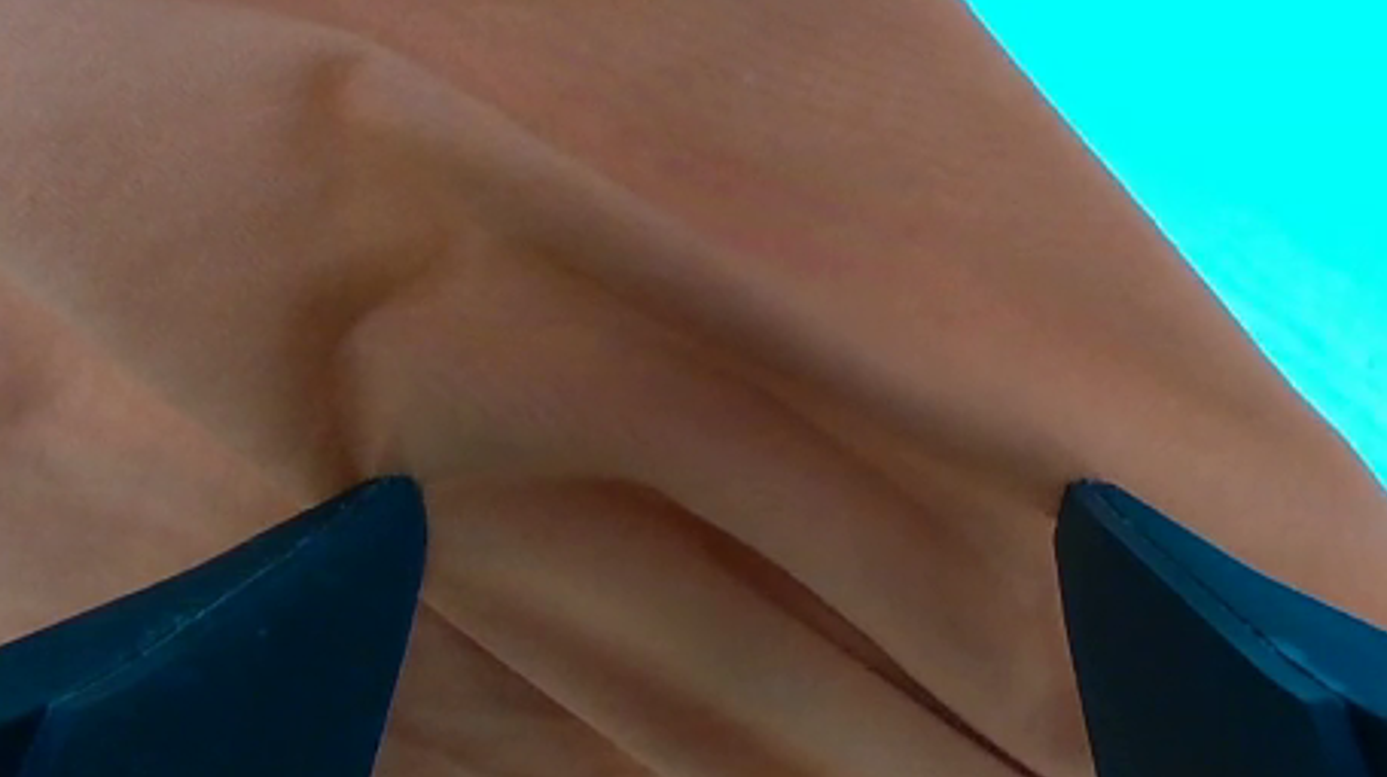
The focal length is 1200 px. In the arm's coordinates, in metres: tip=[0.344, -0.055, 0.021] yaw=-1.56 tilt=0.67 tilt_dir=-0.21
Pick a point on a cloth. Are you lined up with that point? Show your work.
Cloth: at (367, 62)
Spot straight below the gripper: (733, 505)
Offset right in the image ≈ -0.040 m
Offset up in the image ≈ 0.053 m
Image right, in the arm's axes = (cos(yaw), sin(yaw)) = (cos(-1.56), sin(-1.56)) = (0.011, -1.000)
Image up, in the arm's axes = (-sin(yaw), cos(yaw)) = (1.000, 0.011)
Move = offset right × image right + offset up × image up = -0.040 × (0.011, -1.000) + 0.053 × (1.000, 0.011) = (0.053, 0.041) m
Target = tip + move = (0.344, -0.055) + (0.053, 0.041) = (0.397, -0.014) m
Distance to move = √(0.053² + 0.041²) = 0.067 m
Lined up (within 0.02 m)? 0.067 ≥ 0.02, so no
